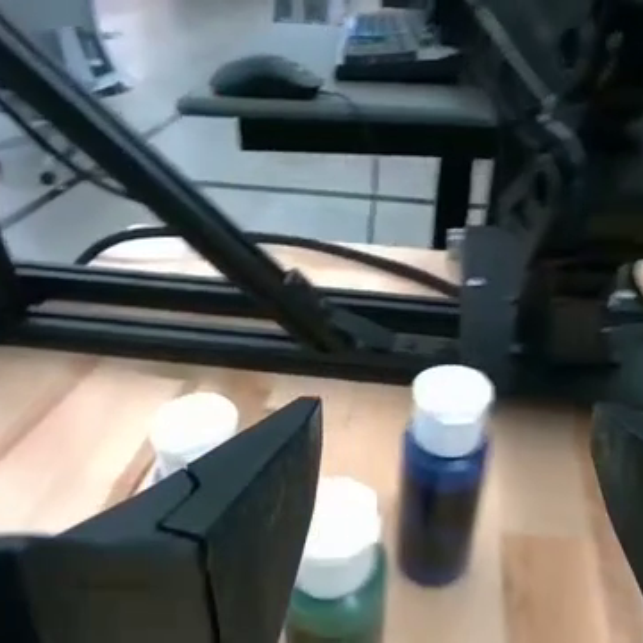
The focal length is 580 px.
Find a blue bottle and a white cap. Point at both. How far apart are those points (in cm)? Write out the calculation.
Blue bottle: at (447, 443), depth ~ 20.5 cm
White cap: at (450, 386), depth ~ 20.8 cm
Difference across the image ~ 2.0 cm
Depth difference = 20.8 - 20.5 = 0.3 cm
Distance = sqrt(difference across the image**2 + depth difference**2) = sqrt(2.0**2 + 0.3**2) = 2.0 cm
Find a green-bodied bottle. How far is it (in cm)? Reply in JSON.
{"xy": [336, 615], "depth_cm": 16.4}
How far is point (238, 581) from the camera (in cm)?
6.8
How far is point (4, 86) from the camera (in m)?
0.277
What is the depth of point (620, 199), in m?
0.266
